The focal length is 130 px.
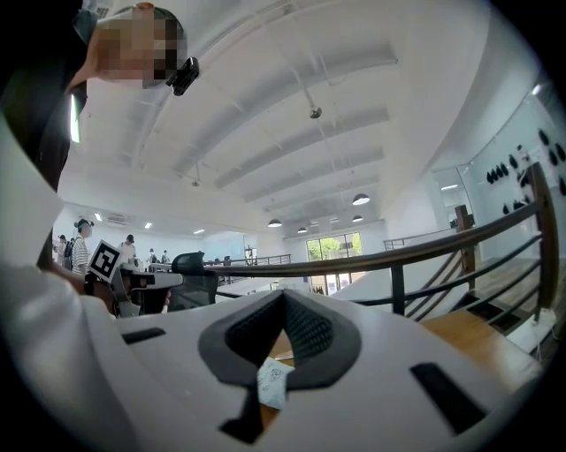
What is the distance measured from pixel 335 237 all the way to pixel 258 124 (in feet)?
16.86

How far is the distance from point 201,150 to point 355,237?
630.9 cm

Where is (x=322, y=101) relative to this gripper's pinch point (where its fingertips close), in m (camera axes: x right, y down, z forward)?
(0.803, -2.481, 1.966)

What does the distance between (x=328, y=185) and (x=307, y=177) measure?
1104 mm

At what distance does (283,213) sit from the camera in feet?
20.55

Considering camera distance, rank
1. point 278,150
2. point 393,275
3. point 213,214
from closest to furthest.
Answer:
point 393,275
point 278,150
point 213,214

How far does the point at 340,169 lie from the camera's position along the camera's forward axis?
4.10 m

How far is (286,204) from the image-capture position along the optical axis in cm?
592.2

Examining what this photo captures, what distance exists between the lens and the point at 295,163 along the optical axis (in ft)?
13.12

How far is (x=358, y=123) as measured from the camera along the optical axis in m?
2.50

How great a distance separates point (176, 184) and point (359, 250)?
7.20 meters

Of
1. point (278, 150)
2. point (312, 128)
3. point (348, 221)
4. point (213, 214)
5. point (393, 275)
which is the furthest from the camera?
point (348, 221)

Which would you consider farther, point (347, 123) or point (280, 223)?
point (280, 223)

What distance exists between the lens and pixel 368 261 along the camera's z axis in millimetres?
542

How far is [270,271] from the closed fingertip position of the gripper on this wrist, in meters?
0.72

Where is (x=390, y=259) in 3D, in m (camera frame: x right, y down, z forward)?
(0.491, 0.170, 0.497)

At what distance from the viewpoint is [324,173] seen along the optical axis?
432.8 centimetres

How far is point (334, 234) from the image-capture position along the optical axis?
5.66 meters

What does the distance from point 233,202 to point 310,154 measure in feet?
11.68

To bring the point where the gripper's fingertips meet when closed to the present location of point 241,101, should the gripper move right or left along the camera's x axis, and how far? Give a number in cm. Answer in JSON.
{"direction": "left", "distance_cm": 75.2}

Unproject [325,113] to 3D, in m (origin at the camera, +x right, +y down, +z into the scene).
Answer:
(0.945, -2.393, 2.360)

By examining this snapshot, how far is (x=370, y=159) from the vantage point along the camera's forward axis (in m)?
3.61

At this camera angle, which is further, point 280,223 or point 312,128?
point 280,223

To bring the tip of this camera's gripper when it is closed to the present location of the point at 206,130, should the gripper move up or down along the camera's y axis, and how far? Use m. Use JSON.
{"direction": "up", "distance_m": 2.057}

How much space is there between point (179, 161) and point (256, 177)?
8.179 ft

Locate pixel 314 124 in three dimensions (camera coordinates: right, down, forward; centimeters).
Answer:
(73.9, -230.7, 265.8)

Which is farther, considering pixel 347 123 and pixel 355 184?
pixel 355 184
